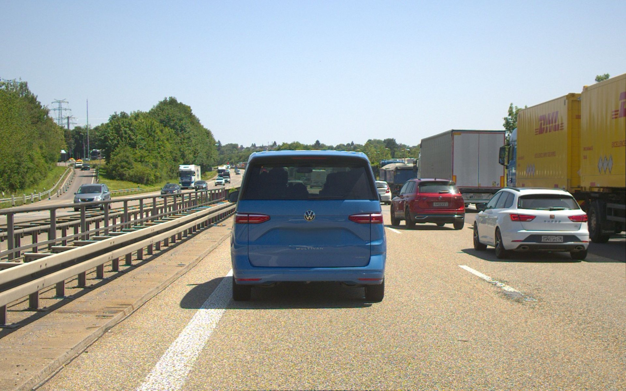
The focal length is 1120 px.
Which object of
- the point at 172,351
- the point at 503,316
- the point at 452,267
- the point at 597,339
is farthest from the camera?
the point at 452,267

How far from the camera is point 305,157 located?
12.9 metres

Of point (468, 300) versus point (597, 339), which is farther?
point (468, 300)

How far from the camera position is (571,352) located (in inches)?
385

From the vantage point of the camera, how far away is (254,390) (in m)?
8.02

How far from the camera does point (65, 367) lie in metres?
8.73

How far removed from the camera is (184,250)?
877 inches

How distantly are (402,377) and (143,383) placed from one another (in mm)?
1956

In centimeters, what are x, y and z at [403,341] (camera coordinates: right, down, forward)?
(86, 139, 1043)

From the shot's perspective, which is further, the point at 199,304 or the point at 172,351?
the point at 199,304

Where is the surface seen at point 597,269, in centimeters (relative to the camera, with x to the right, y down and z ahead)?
(497, 134, 1939)

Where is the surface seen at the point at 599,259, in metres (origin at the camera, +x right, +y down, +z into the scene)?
(5.65, 1.33, 21.90)

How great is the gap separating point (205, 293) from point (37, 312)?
11.4 feet

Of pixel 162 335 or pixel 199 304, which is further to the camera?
pixel 199 304

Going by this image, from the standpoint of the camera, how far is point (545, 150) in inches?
1385

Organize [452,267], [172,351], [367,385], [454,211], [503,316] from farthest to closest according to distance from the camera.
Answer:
[454,211], [452,267], [503,316], [172,351], [367,385]

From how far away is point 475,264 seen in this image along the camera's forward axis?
2028cm

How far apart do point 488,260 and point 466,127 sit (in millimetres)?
32714

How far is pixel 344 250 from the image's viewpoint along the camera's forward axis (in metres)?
12.8

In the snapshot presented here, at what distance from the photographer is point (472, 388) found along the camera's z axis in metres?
8.12

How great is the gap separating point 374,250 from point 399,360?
3.62m

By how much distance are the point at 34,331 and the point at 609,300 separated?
7538mm

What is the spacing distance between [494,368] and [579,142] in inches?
889
